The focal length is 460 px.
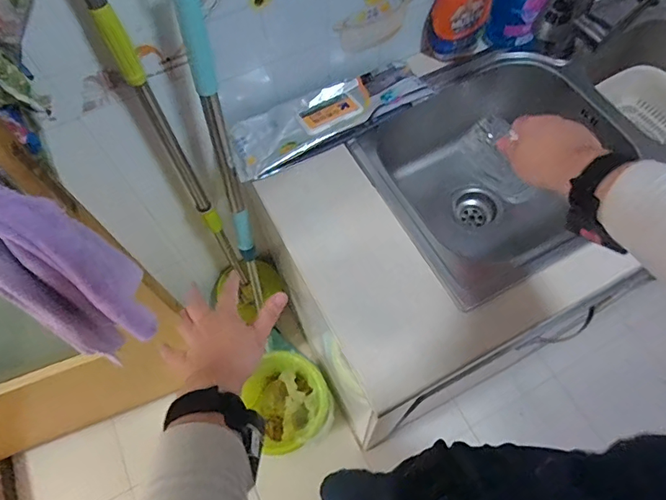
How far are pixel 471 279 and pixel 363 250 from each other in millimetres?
158

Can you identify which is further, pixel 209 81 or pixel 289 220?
pixel 289 220

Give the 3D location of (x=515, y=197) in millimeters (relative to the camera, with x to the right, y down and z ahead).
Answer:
(245, -70, 612)

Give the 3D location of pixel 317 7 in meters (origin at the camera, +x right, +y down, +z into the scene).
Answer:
(-0.022, -0.350, 0.658)

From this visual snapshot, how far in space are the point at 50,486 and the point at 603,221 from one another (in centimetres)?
151.7

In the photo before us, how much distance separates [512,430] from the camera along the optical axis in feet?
4.34

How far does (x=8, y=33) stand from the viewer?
0.43 m

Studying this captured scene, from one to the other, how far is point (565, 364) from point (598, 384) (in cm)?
12.4

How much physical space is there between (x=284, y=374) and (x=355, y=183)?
28.20 inches

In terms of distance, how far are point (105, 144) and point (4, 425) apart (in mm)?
1015

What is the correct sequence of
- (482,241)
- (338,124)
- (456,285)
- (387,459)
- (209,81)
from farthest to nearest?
(387,459), (482,241), (338,124), (456,285), (209,81)

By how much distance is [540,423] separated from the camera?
1337 millimetres

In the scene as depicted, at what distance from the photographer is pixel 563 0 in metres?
0.58

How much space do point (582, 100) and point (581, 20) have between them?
0.429 feet

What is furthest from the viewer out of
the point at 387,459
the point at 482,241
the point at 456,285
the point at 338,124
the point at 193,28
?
the point at 387,459

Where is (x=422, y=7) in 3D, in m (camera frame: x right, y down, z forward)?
(0.149, -0.404, 0.761)

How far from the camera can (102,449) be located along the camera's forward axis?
134.9 cm

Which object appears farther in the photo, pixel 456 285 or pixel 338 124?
pixel 338 124

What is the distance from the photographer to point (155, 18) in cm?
56.5

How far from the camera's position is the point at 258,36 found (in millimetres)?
654

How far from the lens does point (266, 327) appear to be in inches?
18.75

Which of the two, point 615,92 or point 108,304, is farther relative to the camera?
point 615,92

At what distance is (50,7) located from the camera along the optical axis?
19.38 inches
